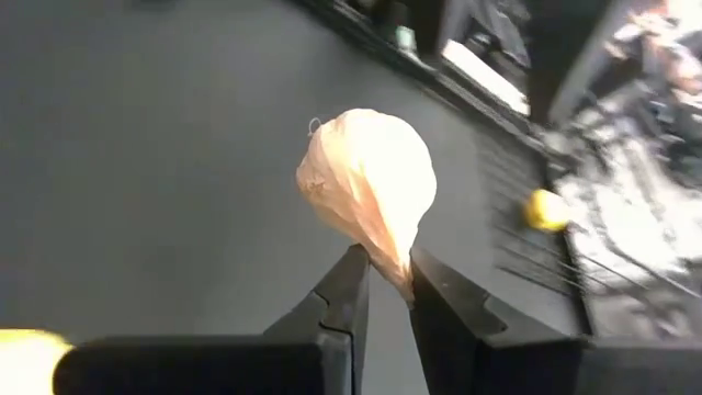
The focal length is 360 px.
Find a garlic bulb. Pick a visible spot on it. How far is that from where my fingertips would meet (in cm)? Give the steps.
Where the fingertips would meet: pixel (388, 260), depth ≈ 10.9 cm
Garlic bulb: pixel (366, 177), depth ≈ 10.1 cm
Forward = object depth − fingertip depth = 10.1 − 10.9 = -0.8 cm
Right of the fingertips ≈ -0.7 cm
Down from the fingertips ≈ -2.5 cm
Distance = √(forward² + right² + down²) = √((-0.8)² + (-0.7)² + (-2.5)²) = 2.7 cm
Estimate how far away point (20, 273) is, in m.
0.167
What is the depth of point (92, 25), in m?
0.239
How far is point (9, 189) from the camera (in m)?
0.178
